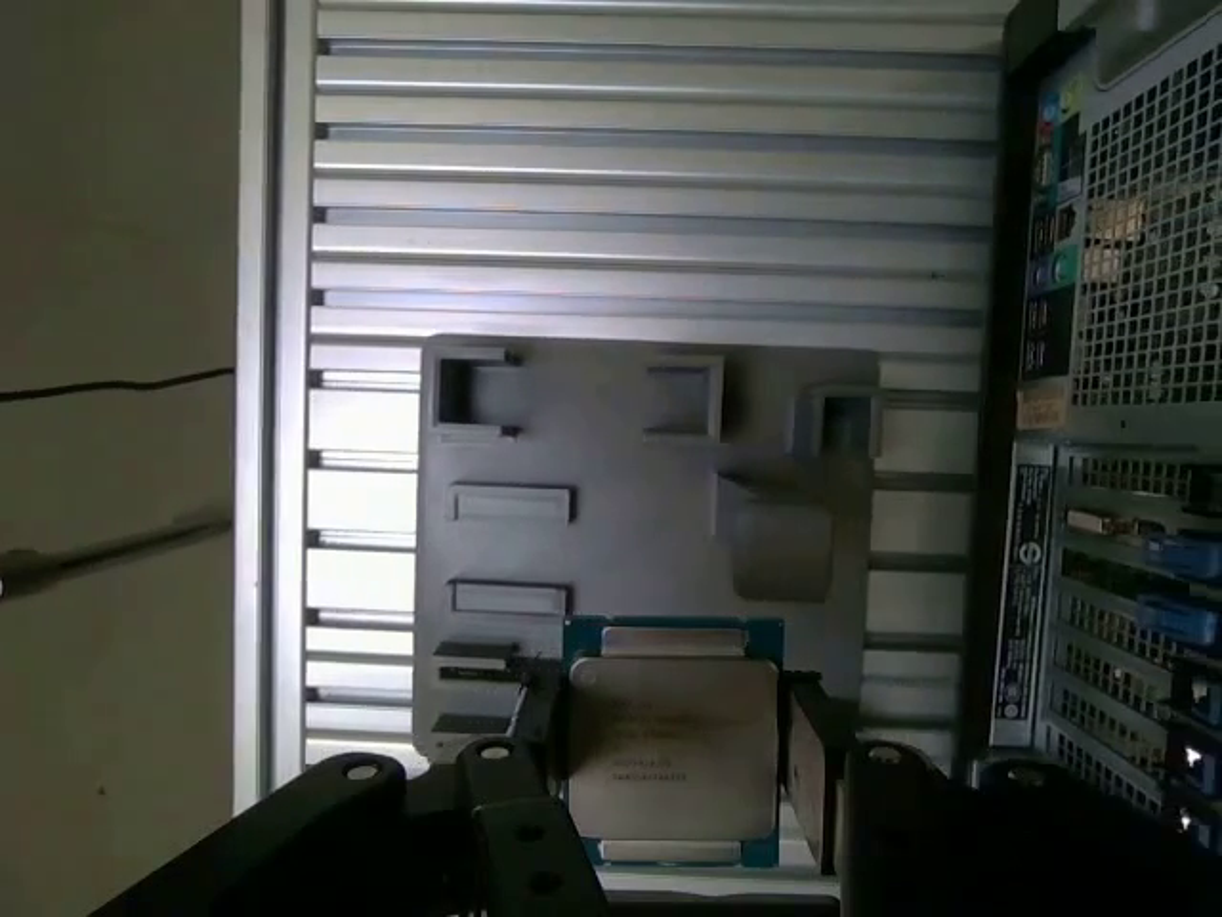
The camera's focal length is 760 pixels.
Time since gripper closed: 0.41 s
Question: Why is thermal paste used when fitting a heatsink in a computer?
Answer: It fills tiny air gaps so heat passes more easily into the heatsink.

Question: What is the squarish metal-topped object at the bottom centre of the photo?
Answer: A computer processor

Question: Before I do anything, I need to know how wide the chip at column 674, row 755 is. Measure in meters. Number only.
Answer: 0.043

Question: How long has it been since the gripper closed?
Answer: 0.41 s

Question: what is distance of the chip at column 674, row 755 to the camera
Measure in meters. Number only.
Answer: 0.154

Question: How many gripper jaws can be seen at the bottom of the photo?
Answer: Two

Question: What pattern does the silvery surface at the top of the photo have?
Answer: It has parallel grooves and ridges running from side to side.

